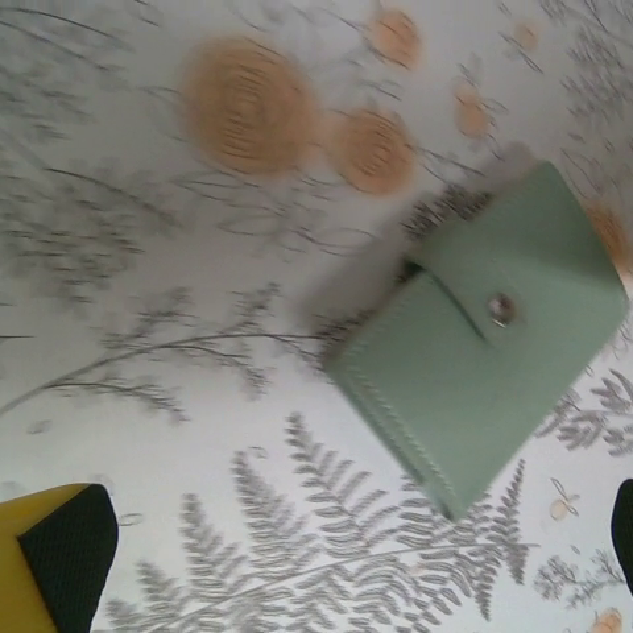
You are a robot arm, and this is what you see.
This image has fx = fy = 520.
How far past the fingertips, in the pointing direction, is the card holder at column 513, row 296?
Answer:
8 cm
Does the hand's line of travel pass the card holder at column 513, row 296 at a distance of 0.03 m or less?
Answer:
No
